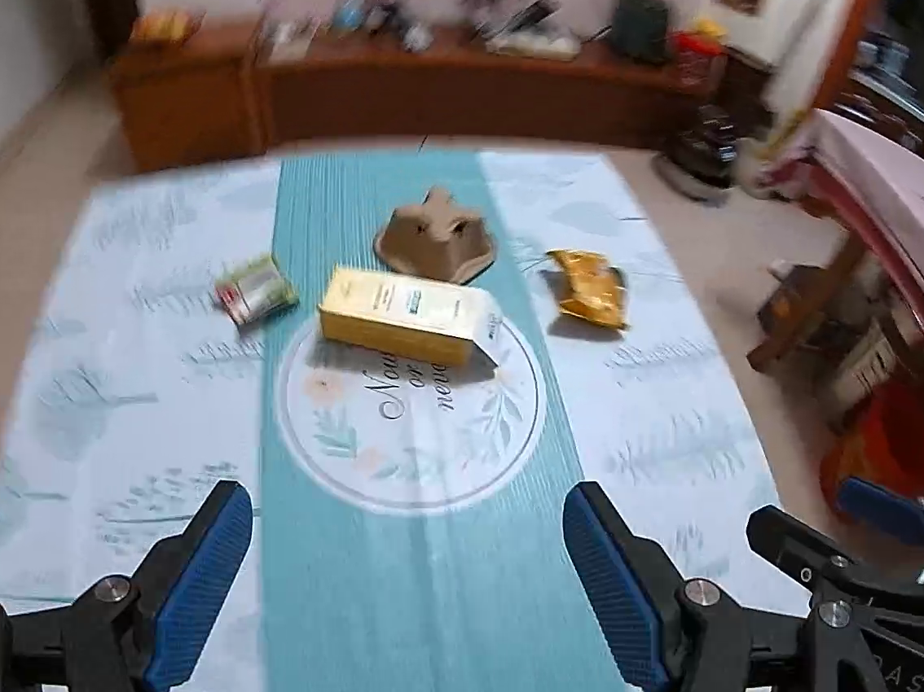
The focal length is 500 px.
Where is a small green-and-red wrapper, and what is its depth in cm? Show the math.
Pixel: (255, 290)
Endpoints: (223, 309), (284, 276)
Apparent size = sqrt((284 - 223)^2 + (309 - 276)^2) = 69 px
Actual size ≈ 6.1 cm
Depth = focal length * actual size / apparent size = 500 * 6.1 / 69 = 44.2 cm
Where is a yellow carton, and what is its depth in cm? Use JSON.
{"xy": [408, 316], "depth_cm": 37.7}
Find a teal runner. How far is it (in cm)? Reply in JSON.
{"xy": [429, 664], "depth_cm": 27.6}
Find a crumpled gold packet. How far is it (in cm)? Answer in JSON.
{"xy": [591, 287], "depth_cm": 41.9}
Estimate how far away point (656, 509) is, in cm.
33.3
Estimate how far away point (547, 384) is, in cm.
39.4
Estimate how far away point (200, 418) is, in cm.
36.9
